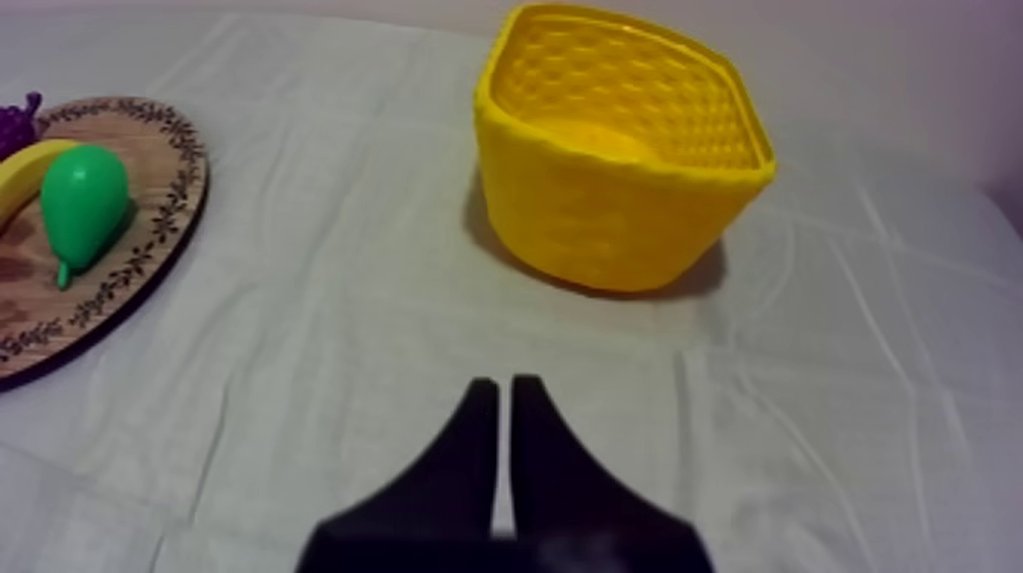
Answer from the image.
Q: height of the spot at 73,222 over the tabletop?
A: 3.5 cm
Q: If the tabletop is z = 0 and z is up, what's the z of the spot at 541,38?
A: 8.1 cm
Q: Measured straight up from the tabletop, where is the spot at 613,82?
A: 4.9 cm
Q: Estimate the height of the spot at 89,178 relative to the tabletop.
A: 5.0 cm
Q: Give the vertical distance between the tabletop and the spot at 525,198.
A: 6.2 cm
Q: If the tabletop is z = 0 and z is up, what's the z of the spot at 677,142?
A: 2.9 cm
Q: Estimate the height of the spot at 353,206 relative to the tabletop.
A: 0.0 cm
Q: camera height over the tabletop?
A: 26.5 cm
